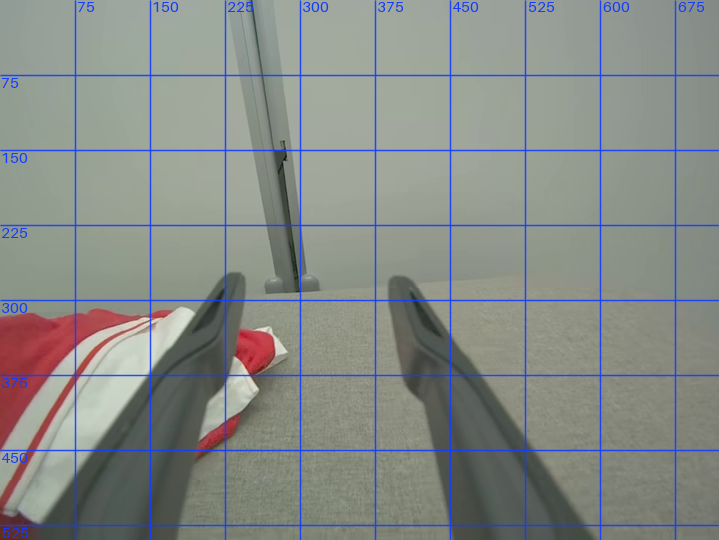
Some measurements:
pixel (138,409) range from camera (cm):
6.2
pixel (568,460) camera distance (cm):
21.8
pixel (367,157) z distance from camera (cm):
62.1
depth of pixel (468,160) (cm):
63.2
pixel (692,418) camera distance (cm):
24.2
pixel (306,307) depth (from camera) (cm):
39.6
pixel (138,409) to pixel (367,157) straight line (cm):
60.1
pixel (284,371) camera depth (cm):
29.0
